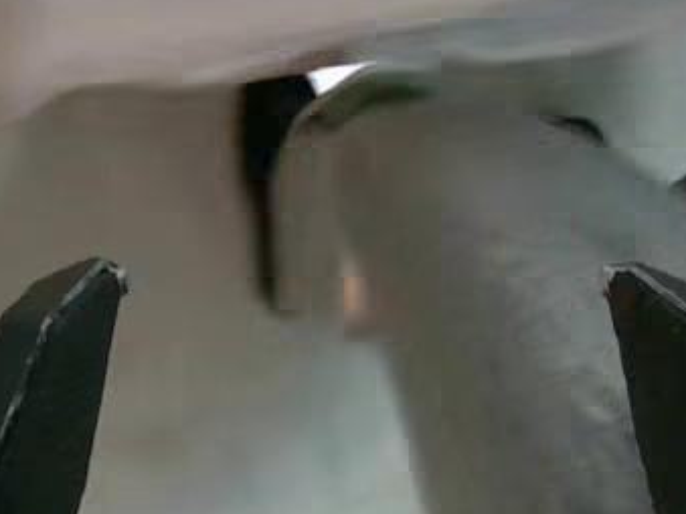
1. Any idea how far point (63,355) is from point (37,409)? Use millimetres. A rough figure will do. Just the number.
10
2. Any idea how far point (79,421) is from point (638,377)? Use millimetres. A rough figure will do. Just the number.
68
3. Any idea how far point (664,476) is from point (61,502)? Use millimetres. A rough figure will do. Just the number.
66
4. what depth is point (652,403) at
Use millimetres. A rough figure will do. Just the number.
101
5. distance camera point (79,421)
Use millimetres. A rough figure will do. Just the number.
94
